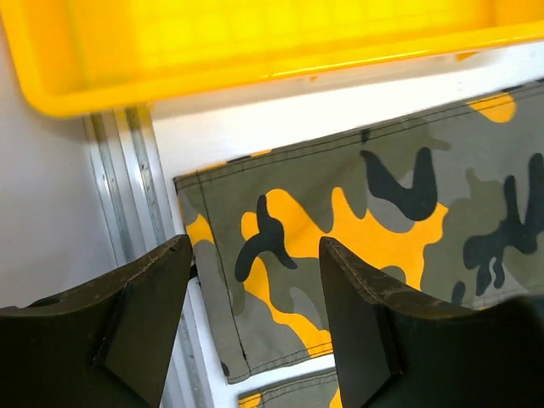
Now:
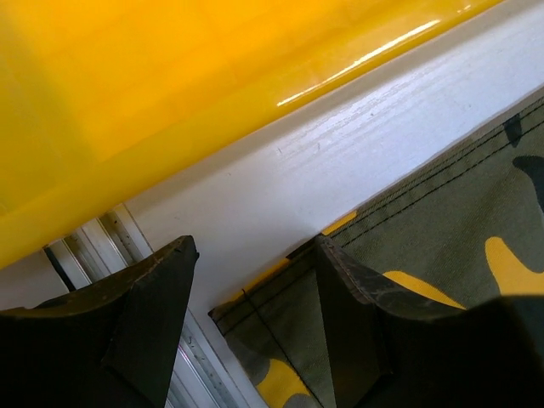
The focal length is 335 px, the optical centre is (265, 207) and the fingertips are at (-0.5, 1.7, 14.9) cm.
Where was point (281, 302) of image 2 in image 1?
[216, 183]
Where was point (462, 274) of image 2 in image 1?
[317, 203]
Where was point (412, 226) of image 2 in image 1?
[299, 168]
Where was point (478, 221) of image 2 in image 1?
[333, 176]
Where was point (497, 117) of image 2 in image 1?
[360, 127]
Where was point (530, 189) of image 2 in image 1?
[364, 168]
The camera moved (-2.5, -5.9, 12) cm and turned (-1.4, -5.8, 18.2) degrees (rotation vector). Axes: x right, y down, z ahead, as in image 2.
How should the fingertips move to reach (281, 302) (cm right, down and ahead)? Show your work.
Match in image 1: (216, 183)
Lens distortion: small
With the camera's turn undone = (216, 183) rotated by (1.4, 5.8, -18.2) degrees = (243, 186)
Shift in y = 186 - 302 = -116 px
Pixels from centre = 186 - 207 = -21 px
Depth = (focal length × move down - pixels from centre × move ahead) / shift = (335 × (-5.9) - (-21) × 12) / (-116) = (-1976.5 - (-252)) / (-116) = -1724.5 / (-116) = 14.9 cm
Right of the camera = (x - centre x) × depth / focal length = (281 - 265) × 14.9 / 335 = 0.7 cm
Down from the camera = (y - centre y) × depth / focal length = (302 - 207) × 14.9 / 335 = 4.2 cm
From the fingertips = (right, down, depth) - fingertips = (0.7, 4.2, 14.9) - (-0.5, 1.7, 14.9) = (1.2, 2.5, 0.0) cm
Between the fingers? maybe
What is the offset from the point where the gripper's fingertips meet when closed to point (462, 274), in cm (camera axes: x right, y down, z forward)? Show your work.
Match in image 1: (317, 203)
Lens distortion: small
With the camera's turn undone = (317, 203) rotated by (1.4, 5.8, -18.2) degrees = (347, 173)
Shift in x = 347 - 462 = -115 px
Pixels from centre = 347 - 265 = 82 px
Depth = (focal length × move right - pixels from centre × move ahead) / shift = (335 × (-2.5) - 82 × 12) / (-115) = (-837.5 - 984) / (-115) = -1821.5 / (-115) = 15.8 cm
Right of the camera = (x - centre x) × depth / focal length = (462 - 265) × 15.8 / 335 = 9.3 cm
Down from the camera = (y - centre y) × depth / focal length = (274 - 207) × 15.8 / 335 = 3.2 cm
From the fingertips = (right, down, depth) - fingertips = (9.3, 3.2, 15.8) - (-0.5, 1.7, 14.9) = (9.8, 1.5, 0.9) cm
Between the fingers? no
